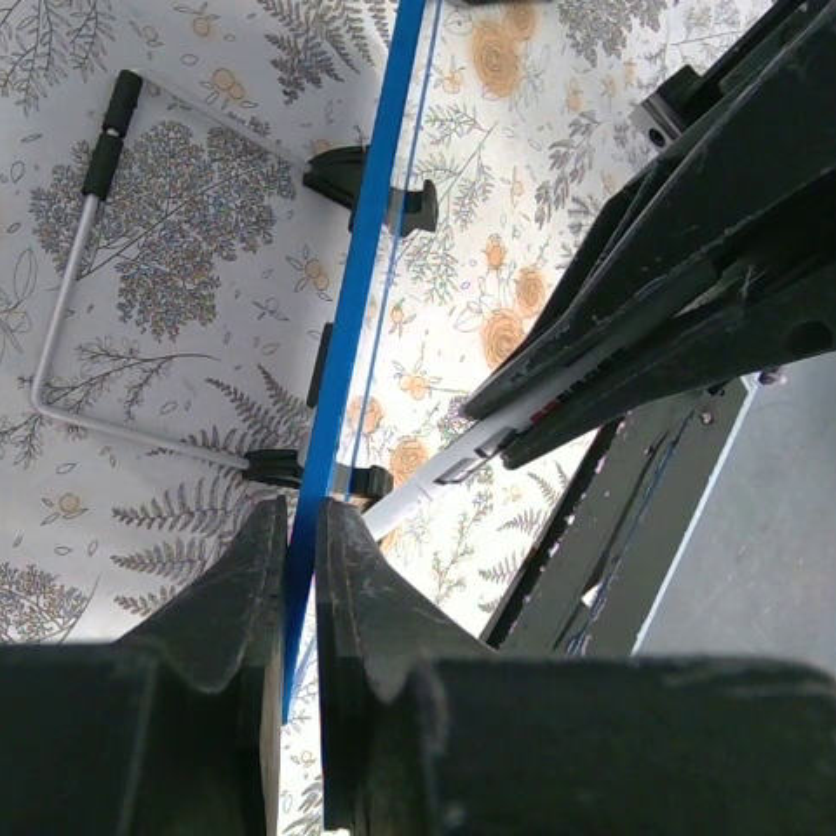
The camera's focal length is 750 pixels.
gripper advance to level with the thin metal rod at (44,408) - 114 millimetres
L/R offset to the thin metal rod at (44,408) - left: 109 millimetres
